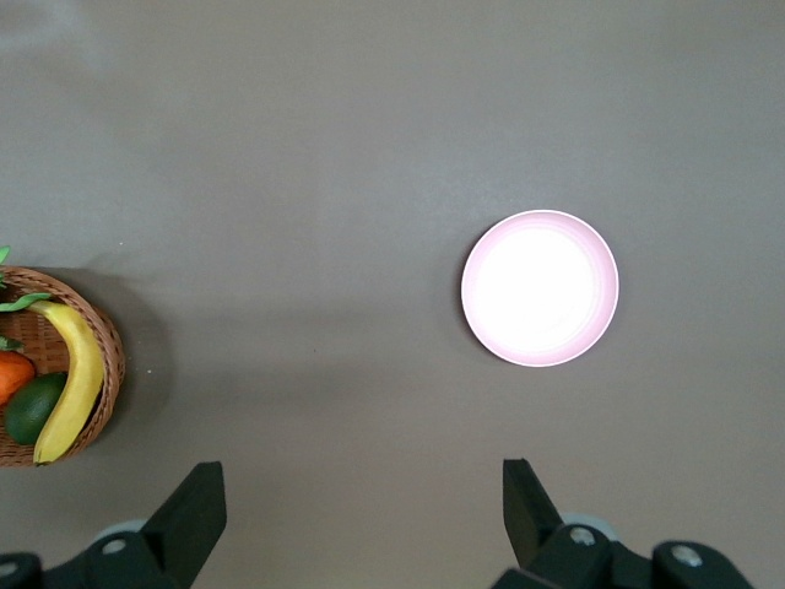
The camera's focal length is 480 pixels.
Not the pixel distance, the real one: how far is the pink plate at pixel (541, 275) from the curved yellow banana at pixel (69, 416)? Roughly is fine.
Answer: Approximately 60cm.
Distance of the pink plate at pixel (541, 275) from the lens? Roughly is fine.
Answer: About 60cm from the camera.
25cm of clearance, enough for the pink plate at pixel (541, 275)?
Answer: Yep.
